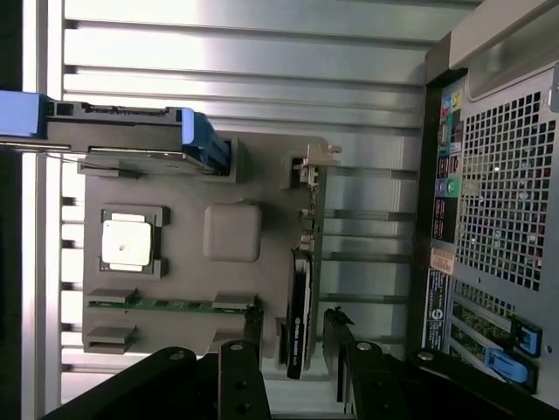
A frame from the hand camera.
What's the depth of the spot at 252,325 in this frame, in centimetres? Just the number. 13.1
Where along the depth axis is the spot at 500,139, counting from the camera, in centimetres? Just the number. 22.7
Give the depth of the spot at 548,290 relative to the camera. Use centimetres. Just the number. 17.8
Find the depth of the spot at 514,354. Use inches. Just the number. 7.7
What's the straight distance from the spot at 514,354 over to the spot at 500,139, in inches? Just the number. 5.3
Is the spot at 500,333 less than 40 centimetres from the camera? Yes.
